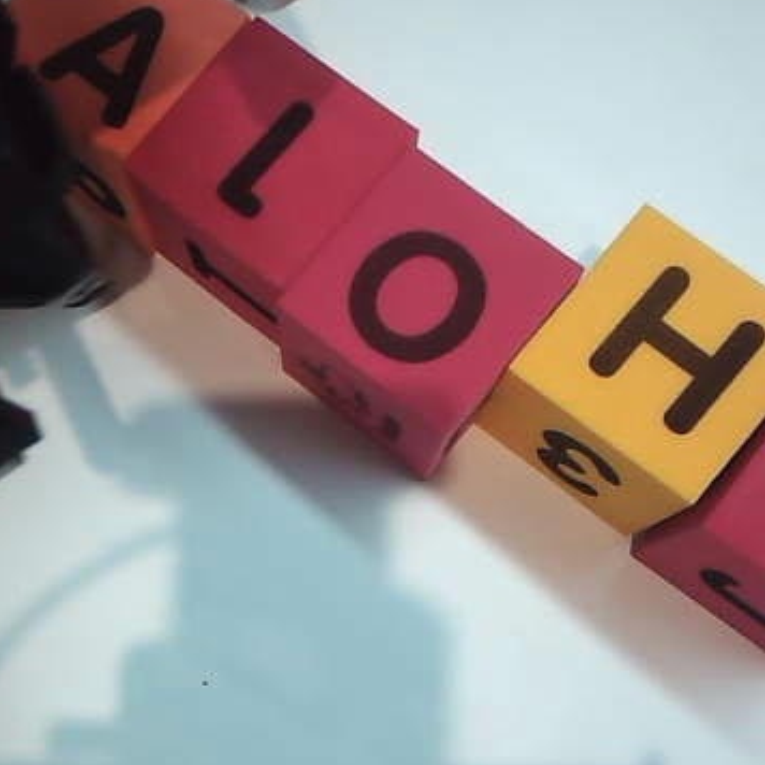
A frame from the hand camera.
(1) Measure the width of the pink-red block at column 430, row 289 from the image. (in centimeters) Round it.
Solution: Roughly 5cm
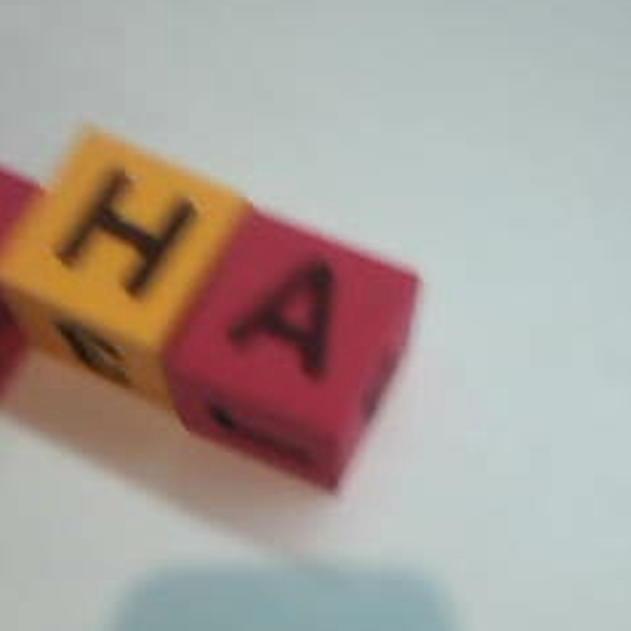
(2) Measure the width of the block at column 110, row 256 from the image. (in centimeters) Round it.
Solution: Roughly 5cm
